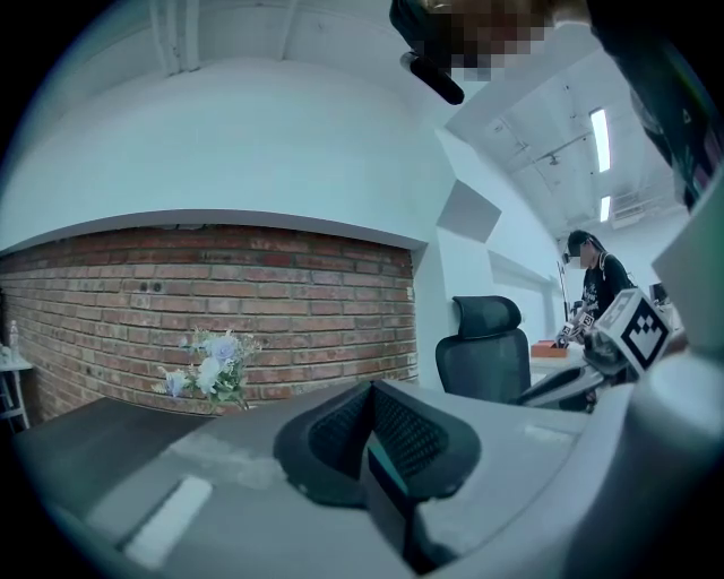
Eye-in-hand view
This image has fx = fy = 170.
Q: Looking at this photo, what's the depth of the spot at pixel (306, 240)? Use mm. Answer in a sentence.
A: Measured from the camera, the spot at pixel (306, 240) is 612 mm away.
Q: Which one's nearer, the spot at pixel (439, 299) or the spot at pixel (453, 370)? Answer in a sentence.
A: Comparing the spot at pixel (439, 299) with the spot at pixel (453, 370), the nearer to the camera is the spot at pixel (453, 370).
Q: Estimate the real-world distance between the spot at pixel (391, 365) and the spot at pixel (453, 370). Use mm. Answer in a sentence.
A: The real-world distance between the spot at pixel (391, 365) and the spot at pixel (453, 370) is approximately 268 mm.
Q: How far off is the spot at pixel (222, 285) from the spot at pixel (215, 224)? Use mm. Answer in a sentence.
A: Going straight from the spot at pixel (215, 224) to the spot at pixel (222, 285) covers 233 mm.
